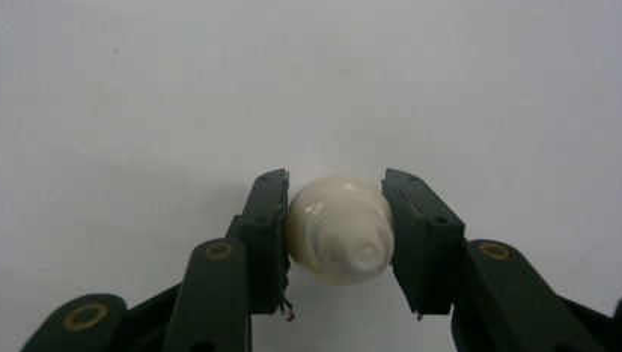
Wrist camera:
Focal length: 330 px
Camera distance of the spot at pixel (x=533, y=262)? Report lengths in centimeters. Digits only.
14.0
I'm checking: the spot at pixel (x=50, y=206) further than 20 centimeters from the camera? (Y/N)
N
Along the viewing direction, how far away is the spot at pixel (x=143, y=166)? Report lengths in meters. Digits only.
0.136
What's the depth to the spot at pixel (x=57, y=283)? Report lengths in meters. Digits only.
0.131
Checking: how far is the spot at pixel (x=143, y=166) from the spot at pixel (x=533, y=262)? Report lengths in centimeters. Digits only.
17.0
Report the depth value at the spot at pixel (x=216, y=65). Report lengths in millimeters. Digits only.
140
